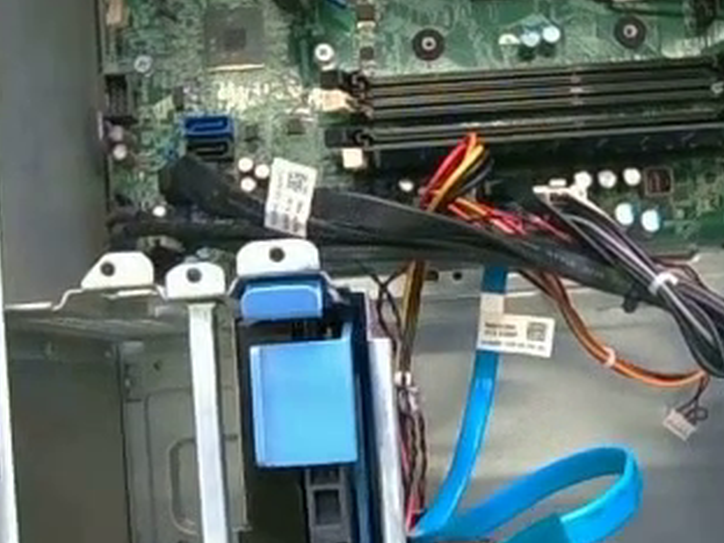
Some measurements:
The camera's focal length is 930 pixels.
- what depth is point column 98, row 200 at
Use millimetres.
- Approx. 328 millimetres.
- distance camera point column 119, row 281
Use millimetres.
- Approx. 199 millimetres.
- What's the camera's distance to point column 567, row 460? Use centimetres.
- Approx. 22.7 centimetres.
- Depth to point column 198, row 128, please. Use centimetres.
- Approx. 34.2 centimetres.
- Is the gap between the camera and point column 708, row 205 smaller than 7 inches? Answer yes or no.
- No.
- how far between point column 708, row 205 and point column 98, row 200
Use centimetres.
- Approx. 22.0 centimetres.
